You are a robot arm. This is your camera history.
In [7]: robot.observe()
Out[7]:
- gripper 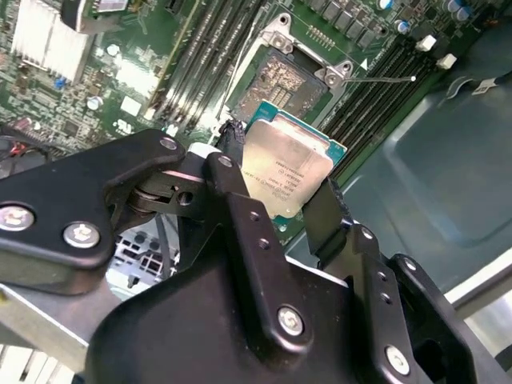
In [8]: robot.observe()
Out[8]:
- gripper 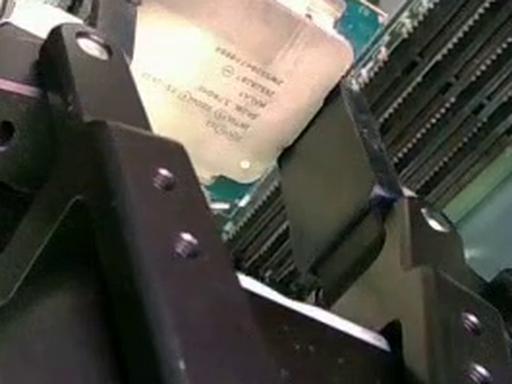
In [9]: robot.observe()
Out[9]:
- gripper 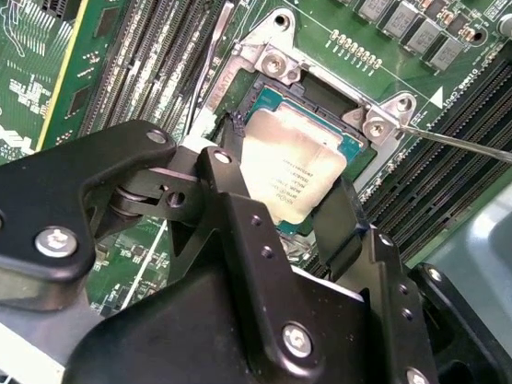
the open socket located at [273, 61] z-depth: 13.0 cm
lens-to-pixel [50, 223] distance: 6.5 cm
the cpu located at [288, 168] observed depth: 14.9 cm
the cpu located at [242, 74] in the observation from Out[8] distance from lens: 14.9 cm
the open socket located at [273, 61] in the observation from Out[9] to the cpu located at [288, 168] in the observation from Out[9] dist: 4.2 cm
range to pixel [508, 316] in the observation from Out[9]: 13.4 cm
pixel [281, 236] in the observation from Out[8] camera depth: 20.4 cm
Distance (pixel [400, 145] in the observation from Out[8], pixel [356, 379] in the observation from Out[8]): 10.5 cm
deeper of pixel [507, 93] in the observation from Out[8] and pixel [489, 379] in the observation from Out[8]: Pixel [507, 93] in the observation from Out[8]
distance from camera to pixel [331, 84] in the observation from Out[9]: 13.4 cm
